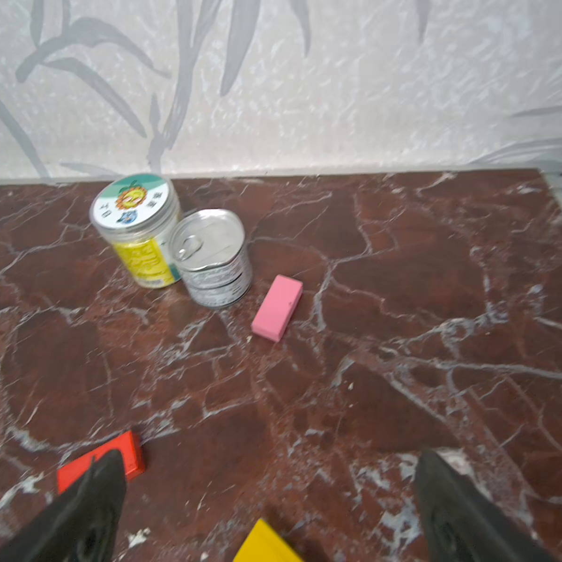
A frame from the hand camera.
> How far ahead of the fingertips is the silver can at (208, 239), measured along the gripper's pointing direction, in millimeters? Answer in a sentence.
The silver can at (208, 239) is 228 mm ahead.
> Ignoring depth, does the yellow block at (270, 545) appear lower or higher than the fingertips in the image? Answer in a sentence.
The yellow block at (270, 545) is lower in the image.
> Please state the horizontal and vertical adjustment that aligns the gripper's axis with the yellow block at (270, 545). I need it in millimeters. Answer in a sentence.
Shift it 0 mm right and 152 mm down.
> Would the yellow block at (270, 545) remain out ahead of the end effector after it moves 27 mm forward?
Yes
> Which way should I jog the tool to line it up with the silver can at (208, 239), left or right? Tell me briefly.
Easy: left.
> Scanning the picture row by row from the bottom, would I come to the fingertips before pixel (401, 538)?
No.
